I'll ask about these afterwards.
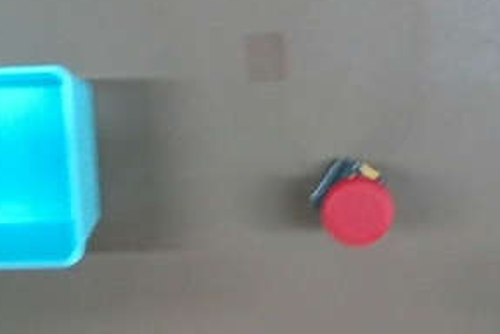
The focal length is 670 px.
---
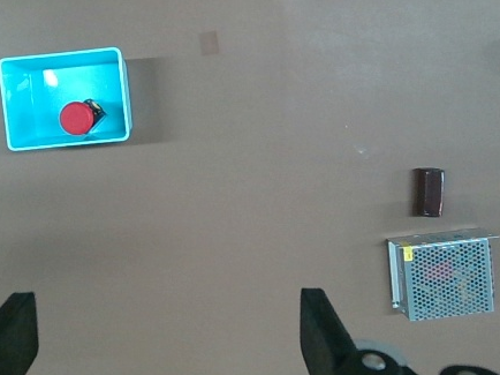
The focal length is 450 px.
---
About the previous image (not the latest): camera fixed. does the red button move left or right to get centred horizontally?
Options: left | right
left
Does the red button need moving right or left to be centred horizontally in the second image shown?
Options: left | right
right
